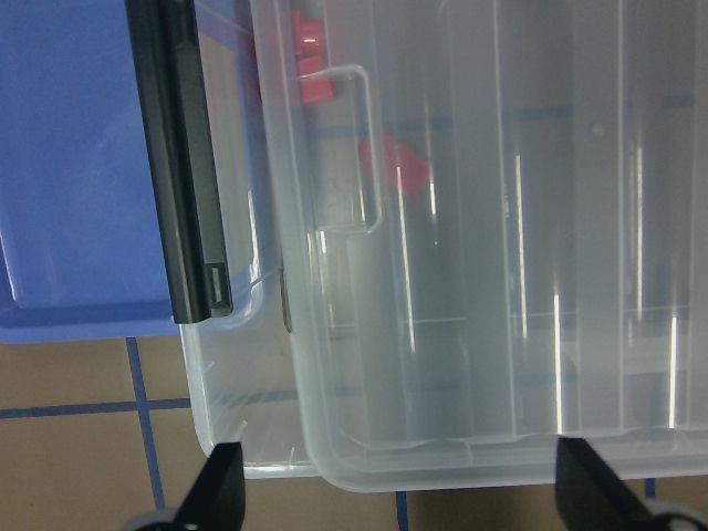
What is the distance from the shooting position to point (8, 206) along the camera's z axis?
1.463 feet

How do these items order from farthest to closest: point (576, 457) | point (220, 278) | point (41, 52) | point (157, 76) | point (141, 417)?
point (141, 417), point (41, 52), point (220, 278), point (157, 76), point (576, 457)

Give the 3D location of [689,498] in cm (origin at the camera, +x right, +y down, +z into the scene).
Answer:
(31.6, 21.9, 48.4)

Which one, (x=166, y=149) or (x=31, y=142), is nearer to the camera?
(x=166, y=149)

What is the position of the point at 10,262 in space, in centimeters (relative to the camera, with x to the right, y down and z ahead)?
(-30.9, -0.4, 45.6)

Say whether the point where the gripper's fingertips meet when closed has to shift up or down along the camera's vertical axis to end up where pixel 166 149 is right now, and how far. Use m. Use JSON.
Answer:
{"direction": "up", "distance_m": 0.118}

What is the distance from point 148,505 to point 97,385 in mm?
132

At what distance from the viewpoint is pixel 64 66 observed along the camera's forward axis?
1.381 feet

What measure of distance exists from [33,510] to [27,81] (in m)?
0.412

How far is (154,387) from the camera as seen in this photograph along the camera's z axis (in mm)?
479

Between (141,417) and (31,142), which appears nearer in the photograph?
(31,142)

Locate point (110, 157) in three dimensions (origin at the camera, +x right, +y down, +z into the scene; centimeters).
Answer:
(-21.0, -9.3, 43.5)

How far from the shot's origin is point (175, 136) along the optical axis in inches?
10.42

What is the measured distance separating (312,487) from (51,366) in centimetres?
27.1

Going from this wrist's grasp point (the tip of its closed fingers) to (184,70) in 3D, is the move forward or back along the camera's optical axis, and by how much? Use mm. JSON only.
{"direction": "forward", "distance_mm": 101}

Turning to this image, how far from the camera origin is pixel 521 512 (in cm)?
49.4

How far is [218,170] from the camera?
0.279 meters

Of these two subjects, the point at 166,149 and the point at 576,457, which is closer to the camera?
the point at 576,457

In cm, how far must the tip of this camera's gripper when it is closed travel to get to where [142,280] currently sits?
36.2

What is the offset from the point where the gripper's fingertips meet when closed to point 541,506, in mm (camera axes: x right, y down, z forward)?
(165, 172, 332)

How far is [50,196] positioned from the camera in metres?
0.443

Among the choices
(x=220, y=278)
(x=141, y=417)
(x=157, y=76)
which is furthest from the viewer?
(x=141, y=417)

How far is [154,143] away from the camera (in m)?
0.263

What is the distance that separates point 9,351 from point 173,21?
37.8 centimetres

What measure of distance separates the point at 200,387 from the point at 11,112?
0.314 metres

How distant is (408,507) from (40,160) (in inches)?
18.10

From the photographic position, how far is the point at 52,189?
442mm
